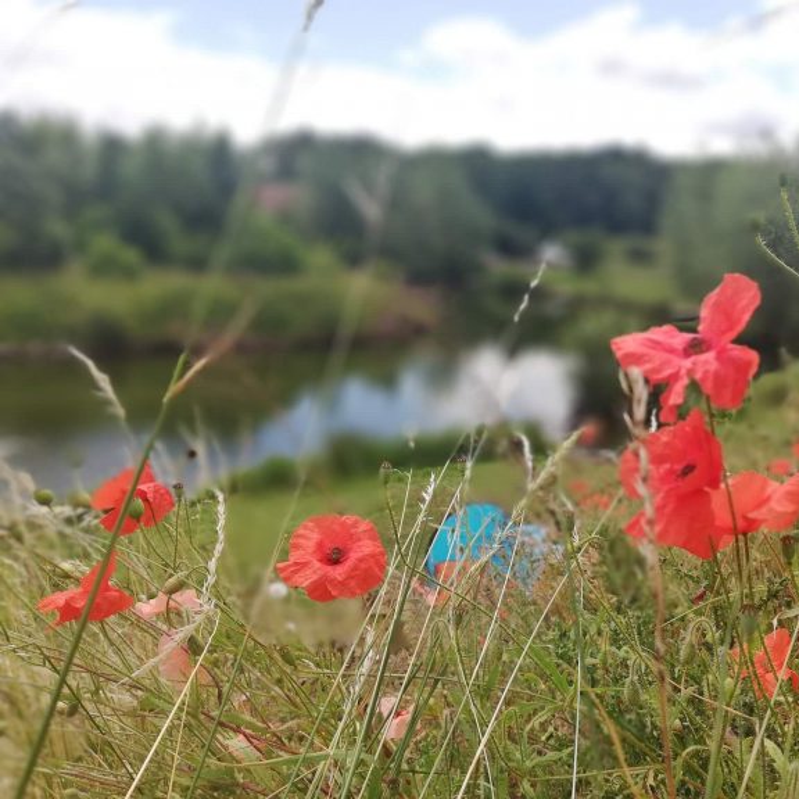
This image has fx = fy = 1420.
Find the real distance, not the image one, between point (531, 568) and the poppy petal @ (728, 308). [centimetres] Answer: 32.6 centimeters
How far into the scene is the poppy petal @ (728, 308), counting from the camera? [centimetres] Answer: 66.1 centimeters
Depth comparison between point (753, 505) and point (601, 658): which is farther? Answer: Point (601, 658)
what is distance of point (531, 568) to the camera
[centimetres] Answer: 93.4 centimeters
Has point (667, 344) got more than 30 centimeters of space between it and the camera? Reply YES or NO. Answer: YES
